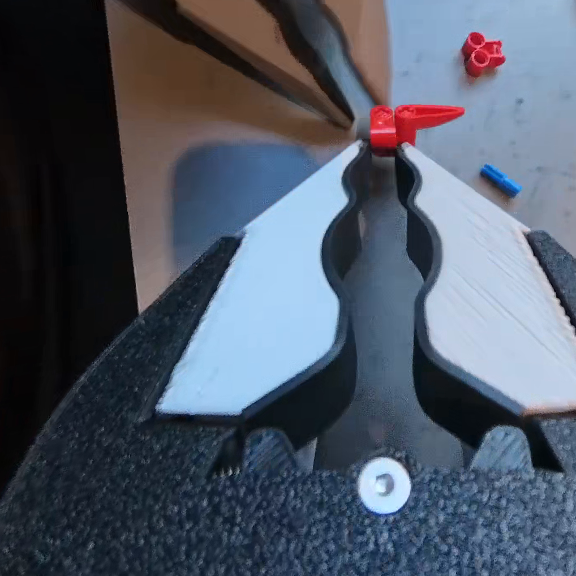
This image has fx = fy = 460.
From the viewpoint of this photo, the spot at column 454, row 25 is 156 millimeters away.
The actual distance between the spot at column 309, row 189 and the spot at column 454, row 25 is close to 110 millimeters.
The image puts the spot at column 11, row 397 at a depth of 233 millimeters.
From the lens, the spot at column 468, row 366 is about 69 millimeters away.
